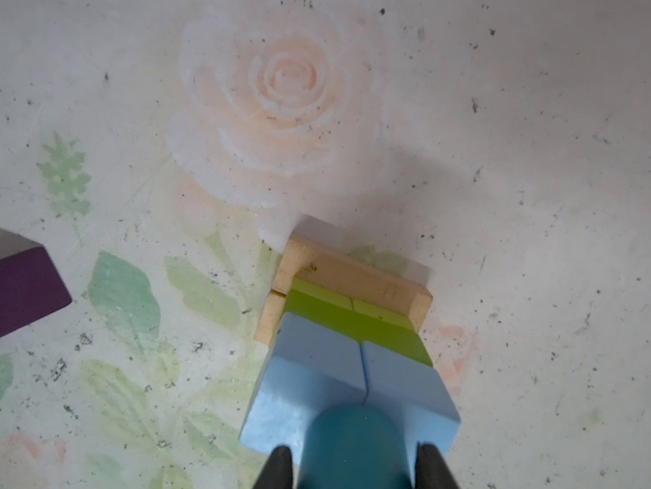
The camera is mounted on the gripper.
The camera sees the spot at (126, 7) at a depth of 172 millimetres.
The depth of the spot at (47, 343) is 204 millimetres.
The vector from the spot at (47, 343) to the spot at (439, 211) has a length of 206 millimetres.
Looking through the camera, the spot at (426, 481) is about 78 millimetres away.
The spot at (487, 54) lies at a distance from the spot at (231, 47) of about 117 millimetres.
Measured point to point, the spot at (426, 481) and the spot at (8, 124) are 214 millimetres apart.
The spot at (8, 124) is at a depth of 183 millimetres.
